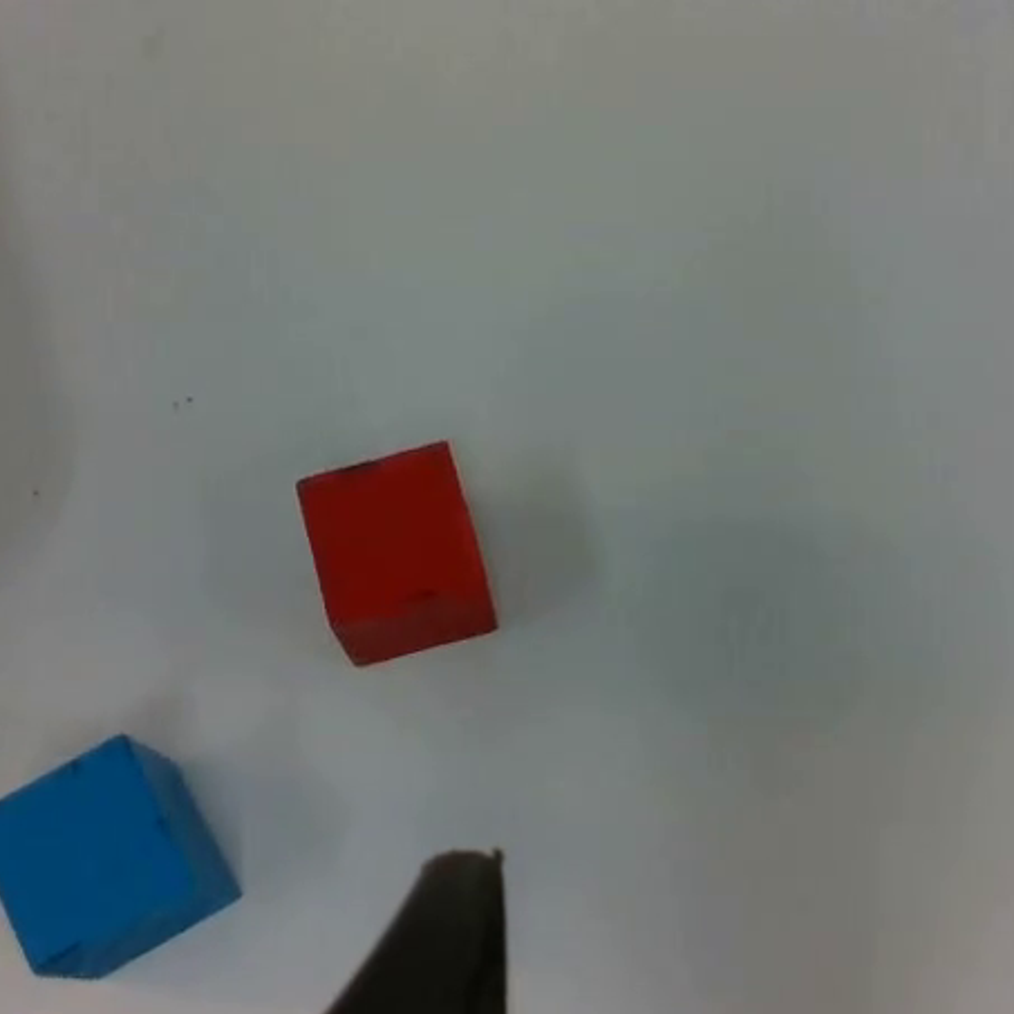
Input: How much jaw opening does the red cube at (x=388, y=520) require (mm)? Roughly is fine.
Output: 47mm
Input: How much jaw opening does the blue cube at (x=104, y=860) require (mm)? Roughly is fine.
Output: I'd estimate 59mm.
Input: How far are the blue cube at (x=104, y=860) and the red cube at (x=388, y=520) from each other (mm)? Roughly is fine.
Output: About 125mm apart.
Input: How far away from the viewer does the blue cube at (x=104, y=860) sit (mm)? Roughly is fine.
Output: Depth: 380mm.
